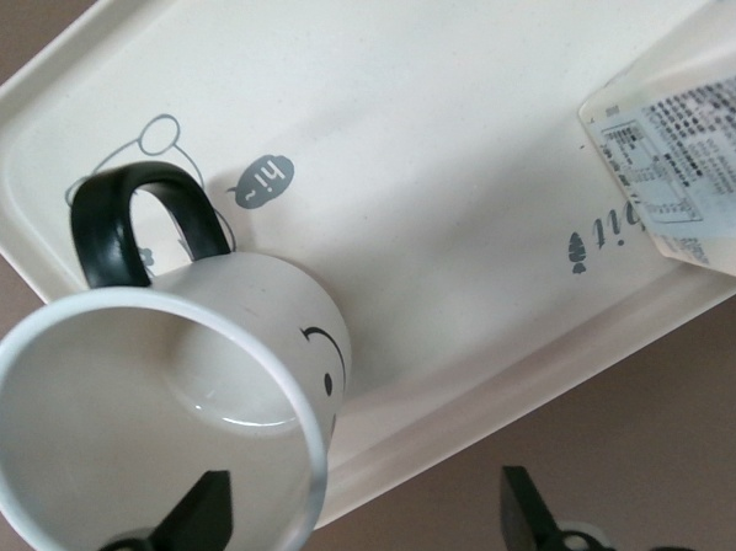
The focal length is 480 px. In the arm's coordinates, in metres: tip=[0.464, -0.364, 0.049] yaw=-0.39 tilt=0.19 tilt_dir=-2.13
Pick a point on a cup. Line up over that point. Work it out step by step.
Cup: at (149, 431)
Where the gripper would land: (378, 406)
Error right in the picture ≈ -0.087 m
Error up in the picture ≈ 0.006 m, ignoring height (the point only appears below the landing spot because of the viewpoint)
Picture right, in the arm's axes = (cos(yaw), sin(yaw)) = (cos(-0.39), sin(-0.39)) = (0.925, -0.380)
Picture up, in the arm's axes = (-sin(yaw), cos(yaw)) = (0.380, 0.925)
Move = error right * picture right + error up * picture up = -0.087 * (0.925, -0.380) + 0.006 * (0.380, 0.925) = (-0.078, 0.039) m
Goal = tip + move = (0.464, -0.364) + (-0.078, 0.039) = (0.386, -0.325) m
Distance to move = sqrt((-0.078)^2 + 0.039^2) = 0.087 m
Lined up before the move (within 0.02 m)? 0.087 >= 0.02, so no
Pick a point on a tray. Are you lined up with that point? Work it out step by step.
Tray: at (468, 185)
Where the gripper would land: (378, 406)
Error right in the picture ≈ 0.038 m
Error up in the picture ≈ 0.096 m
Picture right, in the arm's axes = (cos(yaw), sin(yaw)) = (cos(-0.39), sin(-0.39)) = (0.925, -0.380)
Picture up, in the arm's axes = (-sin(yaw), cos(yaw)) = (0.380, 0.925)
Move = error right * picture right + error up * picture up = 0.038 * (0.925, -0.380) + 0.096 * (0.380, 0.925) = (0.072, 0.074) m
Goal = tip + move = (0.464, -0.364) + (0.072, 0.074) = (0.536, -0.290) m
Distance to move = sqrt(0.072^2 + 0.074^2) = 0.103 m
Lined up (within 0.02 m)? 0.103 >= 0.02, so no
